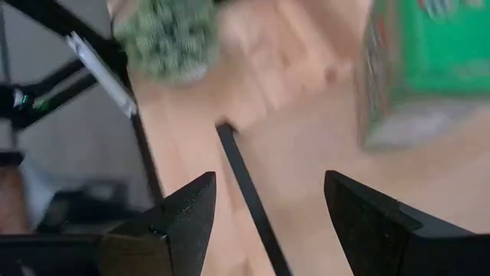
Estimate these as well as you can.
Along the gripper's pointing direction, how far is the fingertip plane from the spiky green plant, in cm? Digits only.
26.8
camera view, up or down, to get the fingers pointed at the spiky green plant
up
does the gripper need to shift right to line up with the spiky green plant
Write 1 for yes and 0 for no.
0
